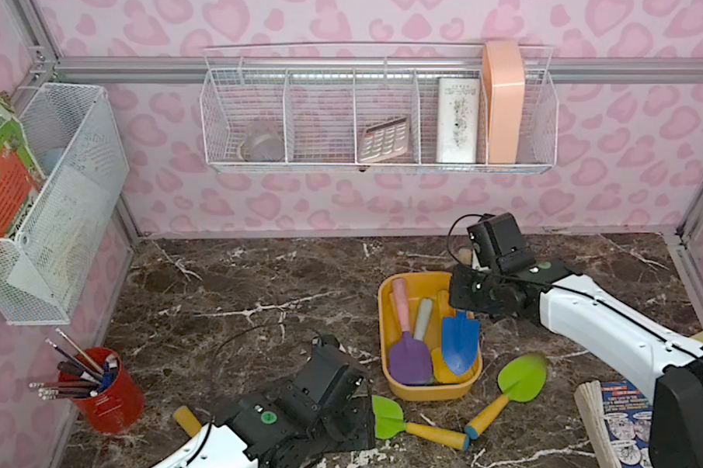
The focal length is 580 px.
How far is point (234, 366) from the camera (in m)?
1.034
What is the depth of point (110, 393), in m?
0.883
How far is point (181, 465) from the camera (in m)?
0.505
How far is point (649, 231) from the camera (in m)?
1.249
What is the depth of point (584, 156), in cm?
113.3
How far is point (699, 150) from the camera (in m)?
1.130
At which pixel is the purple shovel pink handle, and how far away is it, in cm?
(411, 362), 101.6 cm
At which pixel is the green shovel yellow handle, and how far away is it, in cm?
(521, 378), 101.3 cm
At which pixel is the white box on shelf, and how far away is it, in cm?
(457, 98), 93.6 cm
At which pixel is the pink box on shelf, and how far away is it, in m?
(506, 74), 0.828 m
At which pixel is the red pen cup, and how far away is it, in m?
(110, 398), 0.885 m
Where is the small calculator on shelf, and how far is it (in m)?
(388, 138), 0.960 m
